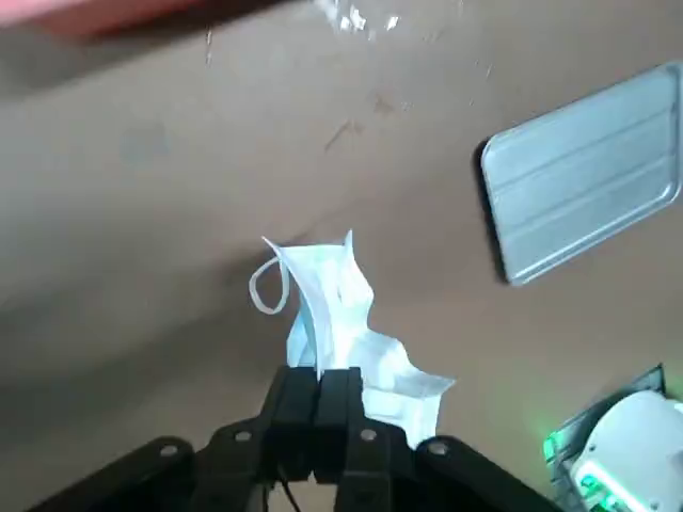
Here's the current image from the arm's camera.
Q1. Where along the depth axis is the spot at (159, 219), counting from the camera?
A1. about 0.281m

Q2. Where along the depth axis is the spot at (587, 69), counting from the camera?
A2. about 0.365m

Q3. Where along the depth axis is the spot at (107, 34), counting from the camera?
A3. about 0.243m

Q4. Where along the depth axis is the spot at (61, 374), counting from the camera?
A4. about 0.287m

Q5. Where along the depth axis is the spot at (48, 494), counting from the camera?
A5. about 0.305m

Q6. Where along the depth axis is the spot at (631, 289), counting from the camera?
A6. about 0.469m

